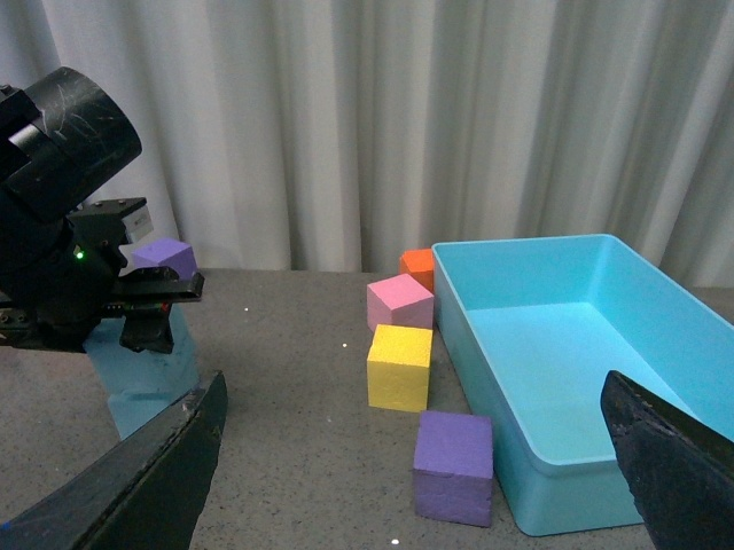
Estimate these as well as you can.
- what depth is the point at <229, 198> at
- 652 millimeters from the camera.
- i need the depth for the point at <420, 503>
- About 349 millimeters from the camera.
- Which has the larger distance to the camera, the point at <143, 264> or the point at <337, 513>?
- The point at <143, 264> is further away.
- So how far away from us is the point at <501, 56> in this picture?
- Close to 575 millimeters.
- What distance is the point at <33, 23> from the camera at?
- 568 millimeters, roughly.
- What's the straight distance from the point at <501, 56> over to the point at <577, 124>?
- Estimated: 147 millimeters.
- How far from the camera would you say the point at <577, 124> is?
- I'd estimate 627 millimeters.
